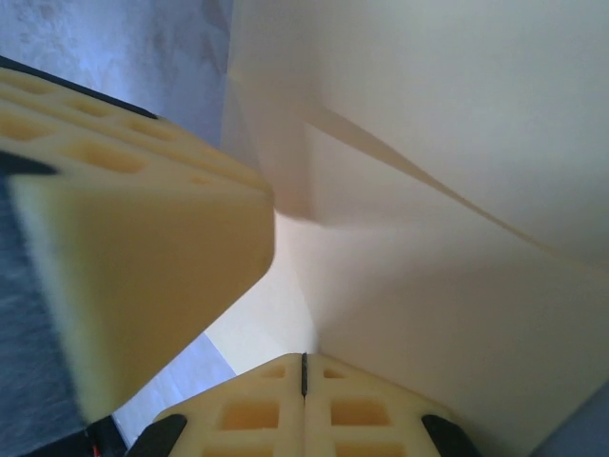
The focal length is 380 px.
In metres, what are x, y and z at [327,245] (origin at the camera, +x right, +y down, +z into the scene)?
(0.005, 0.003, 0.084)

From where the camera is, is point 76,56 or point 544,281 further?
point 76,56

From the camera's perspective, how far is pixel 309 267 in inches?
3.54

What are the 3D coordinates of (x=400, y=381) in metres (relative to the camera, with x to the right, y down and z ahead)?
(0.019, 0.030, 0.075)

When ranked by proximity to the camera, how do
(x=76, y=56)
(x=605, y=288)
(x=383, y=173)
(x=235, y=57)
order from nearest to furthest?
(x=605, y=288), (x=383, y=173), (x=235, y=57), (x=76, y=56)

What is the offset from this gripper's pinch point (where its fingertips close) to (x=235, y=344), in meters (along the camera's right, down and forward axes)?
(-0.024, 0.002, 0.033)

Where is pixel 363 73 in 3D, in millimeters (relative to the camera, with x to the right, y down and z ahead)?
(11, -29, 68)

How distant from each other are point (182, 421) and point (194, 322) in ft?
0.06

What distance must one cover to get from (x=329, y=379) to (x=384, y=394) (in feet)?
0.04

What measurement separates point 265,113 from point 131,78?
3.59 inches

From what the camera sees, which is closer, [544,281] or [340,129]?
[544,281]

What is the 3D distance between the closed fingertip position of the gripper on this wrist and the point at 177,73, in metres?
0.10

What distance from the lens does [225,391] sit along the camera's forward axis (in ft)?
0.23

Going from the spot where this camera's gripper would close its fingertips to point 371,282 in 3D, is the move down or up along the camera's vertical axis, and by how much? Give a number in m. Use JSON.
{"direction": "up", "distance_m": 0.025}

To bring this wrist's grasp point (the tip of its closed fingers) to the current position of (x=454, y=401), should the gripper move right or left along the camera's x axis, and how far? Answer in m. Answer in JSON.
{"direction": "right", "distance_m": 0.026}

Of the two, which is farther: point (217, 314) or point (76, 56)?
point (76, 56)

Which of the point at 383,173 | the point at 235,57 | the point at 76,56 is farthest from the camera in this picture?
the point at 76,56

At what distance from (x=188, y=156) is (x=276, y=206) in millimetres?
30

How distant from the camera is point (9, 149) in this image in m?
0.04

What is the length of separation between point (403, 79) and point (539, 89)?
0.02 m

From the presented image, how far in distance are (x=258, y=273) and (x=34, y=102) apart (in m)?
0.05

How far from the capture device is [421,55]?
0.195ft

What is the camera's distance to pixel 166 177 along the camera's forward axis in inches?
2.17

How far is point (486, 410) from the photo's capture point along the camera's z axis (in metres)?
0.06

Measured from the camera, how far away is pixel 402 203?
0.07 meters

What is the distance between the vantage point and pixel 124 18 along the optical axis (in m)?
0.15

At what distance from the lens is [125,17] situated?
0.14 m
